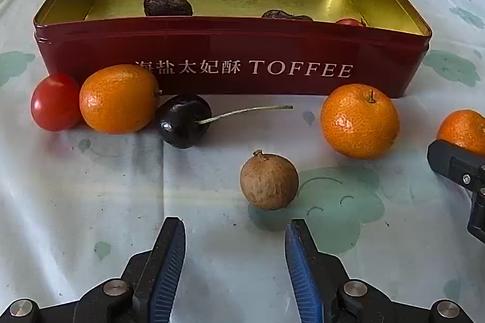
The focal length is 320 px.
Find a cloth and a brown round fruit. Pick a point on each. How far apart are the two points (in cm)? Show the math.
Cloth: at (32, 208), depth ≈ 13.1 cm
Brown round fruit: at (267, 177), depth ≈ 12.9 cm
Gap across the image ≈ 11.2 cm
Depth gap = 13.1 − 12.9 = 0.2 cm
Straight-line distance = √(gap across the image² + depth gap²) = √(11.2² + 0.2²) = 11.2 cm
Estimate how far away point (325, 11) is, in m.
0.255
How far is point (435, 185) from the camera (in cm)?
15.7
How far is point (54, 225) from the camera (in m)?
0.128
